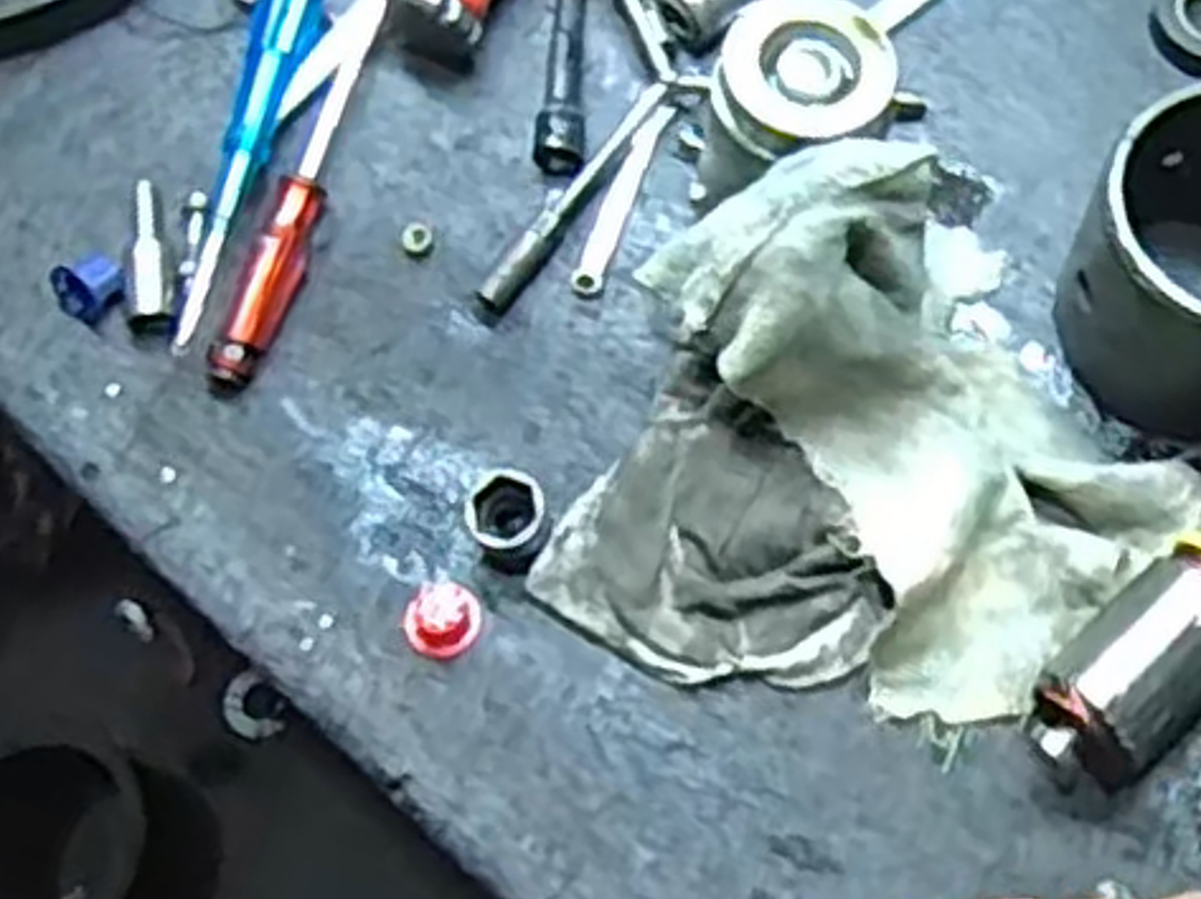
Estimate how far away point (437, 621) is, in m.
0.614
